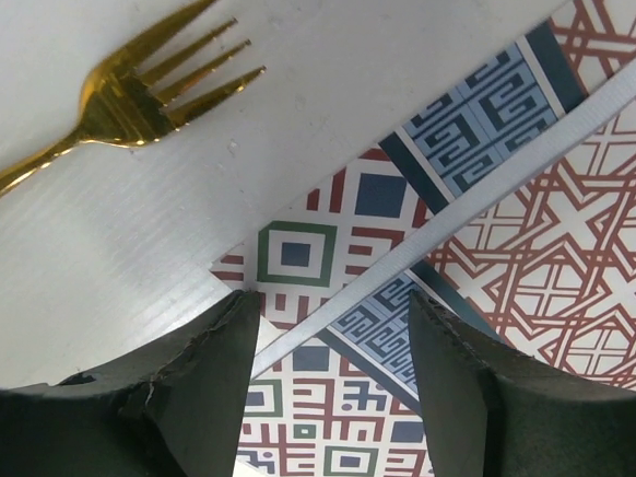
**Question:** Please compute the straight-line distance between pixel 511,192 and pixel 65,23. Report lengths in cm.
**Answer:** roughly 13cm

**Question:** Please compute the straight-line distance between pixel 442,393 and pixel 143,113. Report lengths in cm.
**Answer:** roughly 11cm

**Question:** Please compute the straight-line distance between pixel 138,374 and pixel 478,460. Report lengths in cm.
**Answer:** roughly 6cm

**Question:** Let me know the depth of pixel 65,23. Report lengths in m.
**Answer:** roughly 0.11m

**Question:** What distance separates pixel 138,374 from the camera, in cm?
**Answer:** roughly 8cm

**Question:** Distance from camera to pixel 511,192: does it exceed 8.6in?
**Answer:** no

